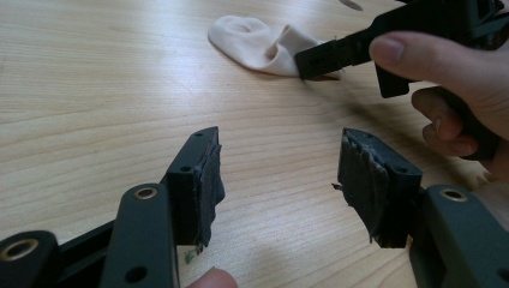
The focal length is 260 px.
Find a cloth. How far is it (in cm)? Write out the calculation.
Location: (262, 51)
Edges: (208, 36), (297, 52)
Span in the image = √((297 - 208)² + (52 - 36)²) = 90 px
True span ≈ 8.0 cm
Distance from the camera = focal length · true span / span in the image = 260 · 8.0 / 90 = 23.1 cm
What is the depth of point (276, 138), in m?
0.170
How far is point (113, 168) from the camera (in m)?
0.123
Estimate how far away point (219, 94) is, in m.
0.183
